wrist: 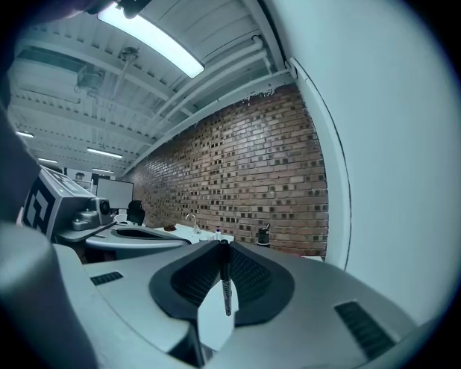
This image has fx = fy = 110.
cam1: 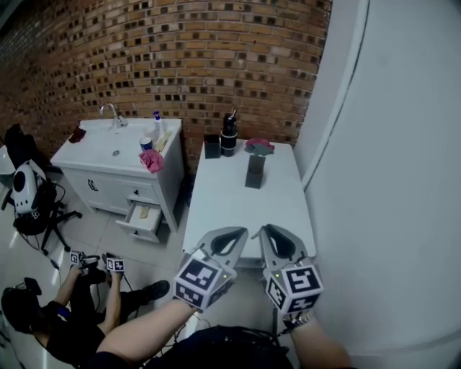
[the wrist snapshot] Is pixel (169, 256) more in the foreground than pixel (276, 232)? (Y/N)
Y

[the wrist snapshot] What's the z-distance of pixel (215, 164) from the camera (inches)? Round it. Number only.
53

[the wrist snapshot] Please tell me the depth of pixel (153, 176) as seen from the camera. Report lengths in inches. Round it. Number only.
91

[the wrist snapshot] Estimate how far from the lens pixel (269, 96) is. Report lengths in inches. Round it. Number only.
43

